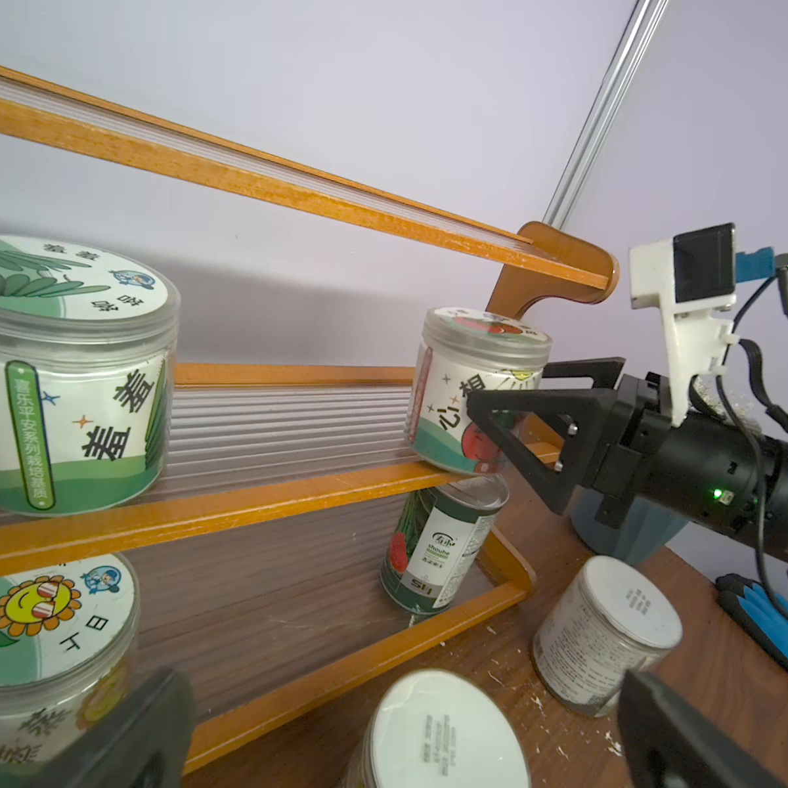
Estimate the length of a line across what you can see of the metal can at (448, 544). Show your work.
Real size ≈ 6.7 cm
Opposite edges: (400, 518), (475, 559)
Size in the image = √((475 − 400)² + (559 − 518)²) = 85 px
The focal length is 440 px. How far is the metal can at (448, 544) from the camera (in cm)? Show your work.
Distance from the camera = focal length × real size ÷ size in the image = 440 × 6.7 ÷ 85 = 34.7 cm
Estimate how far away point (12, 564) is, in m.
0.17
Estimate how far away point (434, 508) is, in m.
0.33
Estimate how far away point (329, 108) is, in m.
0.44
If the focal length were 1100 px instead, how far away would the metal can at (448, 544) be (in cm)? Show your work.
Distance from the camera = focal length × real size ÷ size in the image = 1100 × 6.7 ÷ 85 = 86.7 cm
